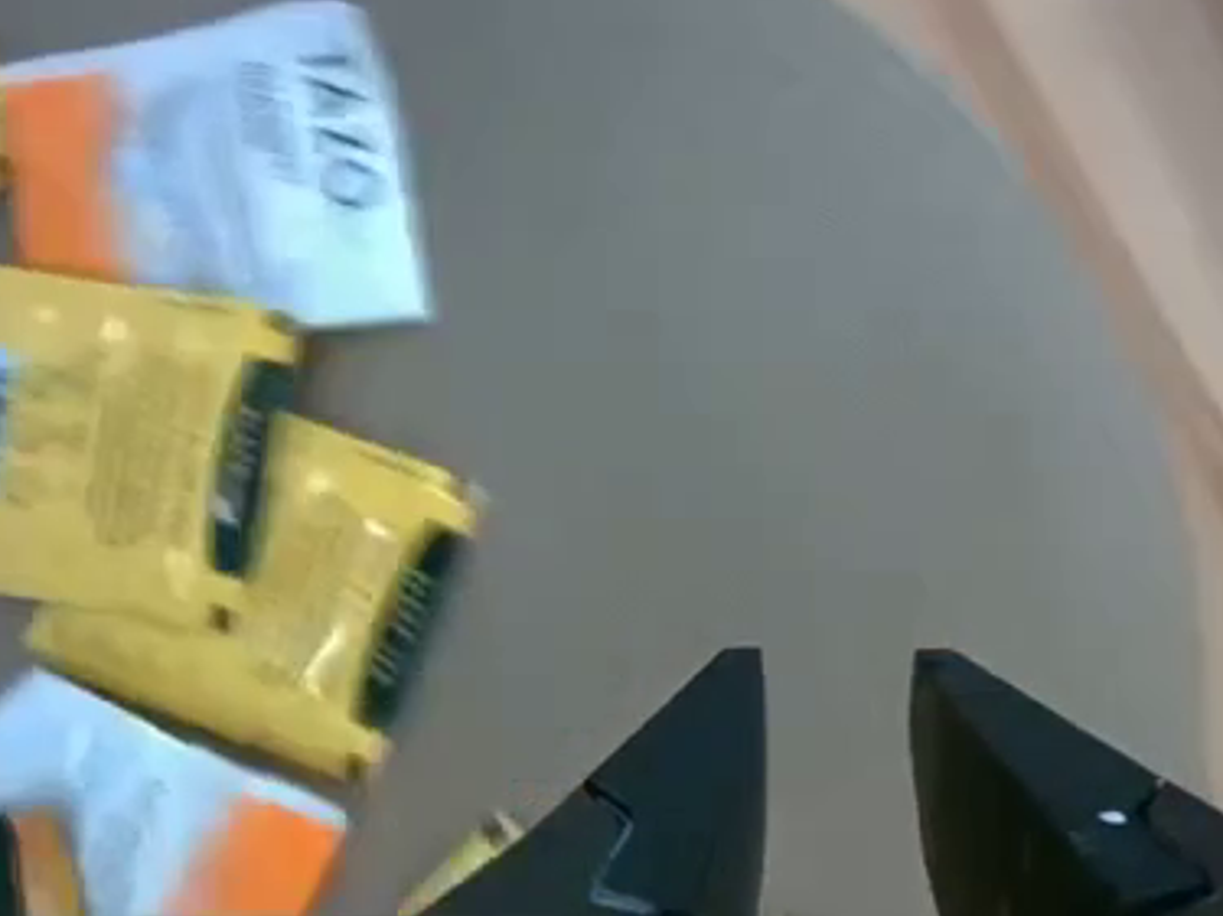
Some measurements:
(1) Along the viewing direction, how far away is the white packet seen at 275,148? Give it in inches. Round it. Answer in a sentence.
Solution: The estimated depth of the white packet seen at 275,148 from the camera is 9 inches.
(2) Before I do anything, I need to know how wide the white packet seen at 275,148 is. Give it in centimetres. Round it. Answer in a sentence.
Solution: Edge to edge, the white packet seen at 275,148 spans 8 centimetres.
